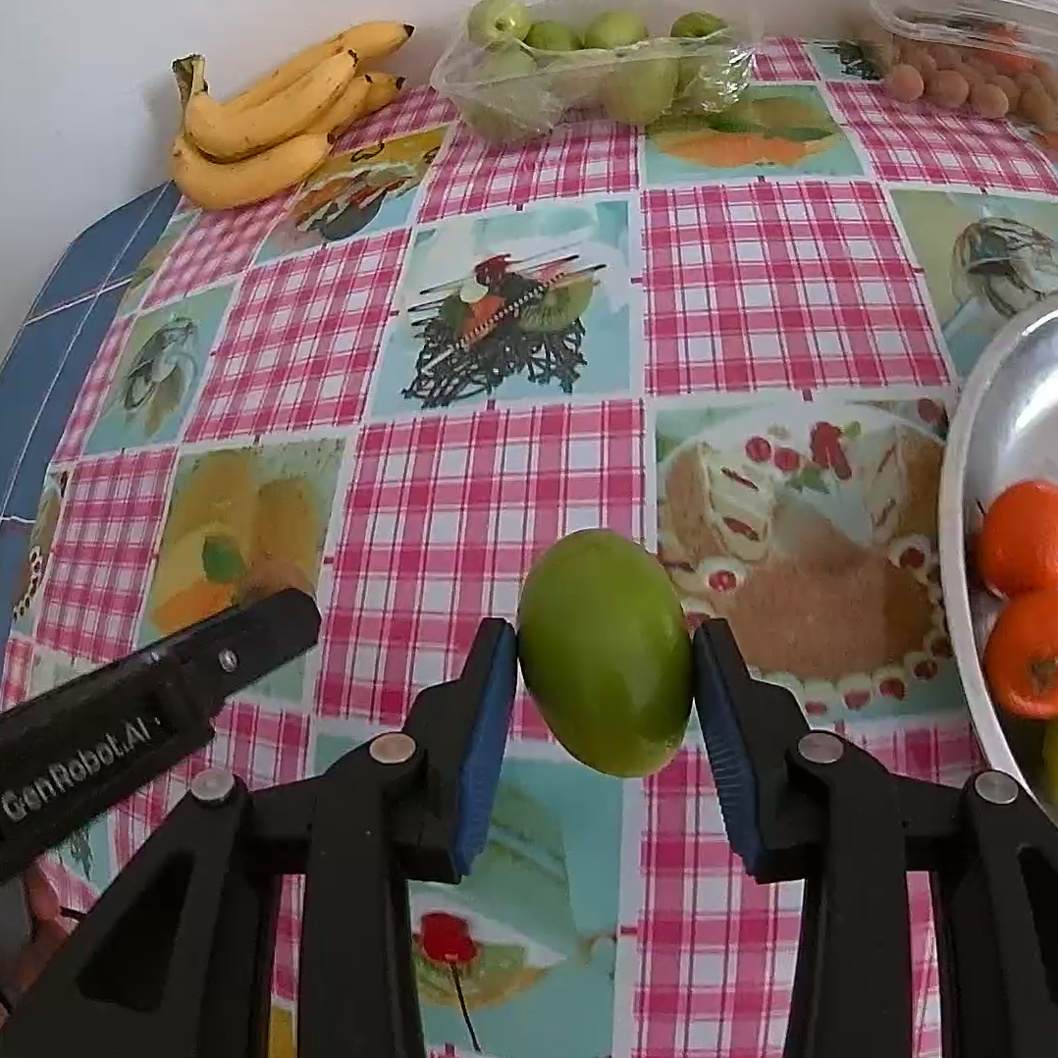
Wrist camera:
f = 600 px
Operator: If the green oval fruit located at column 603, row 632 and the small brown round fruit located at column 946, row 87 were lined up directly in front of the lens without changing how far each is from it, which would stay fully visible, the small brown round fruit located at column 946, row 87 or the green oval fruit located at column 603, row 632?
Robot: the green oval fruit
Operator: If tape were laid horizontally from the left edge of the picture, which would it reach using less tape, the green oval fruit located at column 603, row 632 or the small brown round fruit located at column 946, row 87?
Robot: the green oval fruit
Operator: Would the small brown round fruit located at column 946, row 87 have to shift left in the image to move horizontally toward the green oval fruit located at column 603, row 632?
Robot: yes
